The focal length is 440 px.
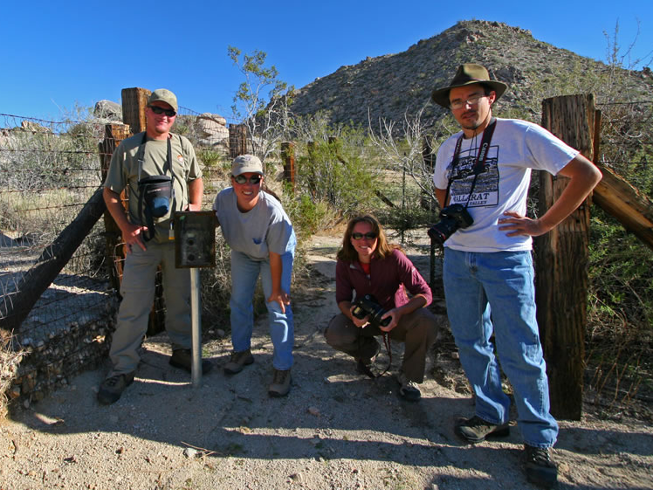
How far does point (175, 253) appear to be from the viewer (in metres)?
2.76

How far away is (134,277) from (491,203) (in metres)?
2.32

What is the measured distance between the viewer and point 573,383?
2.78m

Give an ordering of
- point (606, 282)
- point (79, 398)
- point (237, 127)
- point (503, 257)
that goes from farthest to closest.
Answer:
point (237, 127) → point (606, 282) → point (79, 398) → point (503, 257)

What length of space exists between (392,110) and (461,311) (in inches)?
1375

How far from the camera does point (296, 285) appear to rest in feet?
17.5

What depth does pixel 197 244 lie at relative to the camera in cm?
277

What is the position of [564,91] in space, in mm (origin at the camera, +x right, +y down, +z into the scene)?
(3286, -2125, 6229)

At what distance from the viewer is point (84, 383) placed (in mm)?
3076

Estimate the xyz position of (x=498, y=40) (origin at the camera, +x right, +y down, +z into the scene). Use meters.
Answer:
(14.91, -17.78, 39.02)

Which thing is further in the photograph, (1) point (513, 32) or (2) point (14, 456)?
(1) point (513, 32)

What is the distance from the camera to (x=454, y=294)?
2.56m

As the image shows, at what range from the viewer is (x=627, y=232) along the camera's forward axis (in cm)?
363

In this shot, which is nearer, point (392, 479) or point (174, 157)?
point (392, 479)

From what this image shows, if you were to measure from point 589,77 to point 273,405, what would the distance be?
21.0 feet

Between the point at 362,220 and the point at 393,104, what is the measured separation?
35337 millimetres

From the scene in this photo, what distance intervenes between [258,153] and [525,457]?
6.43 m

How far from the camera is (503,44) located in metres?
38.1

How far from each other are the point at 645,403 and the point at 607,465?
832 mm

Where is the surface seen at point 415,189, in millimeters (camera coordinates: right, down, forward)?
(1403, -874, 7078)

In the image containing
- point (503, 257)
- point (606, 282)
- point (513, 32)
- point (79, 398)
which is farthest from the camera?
point (513, 32)

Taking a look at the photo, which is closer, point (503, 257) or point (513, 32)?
point (503, 257)

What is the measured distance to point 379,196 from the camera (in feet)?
26.5
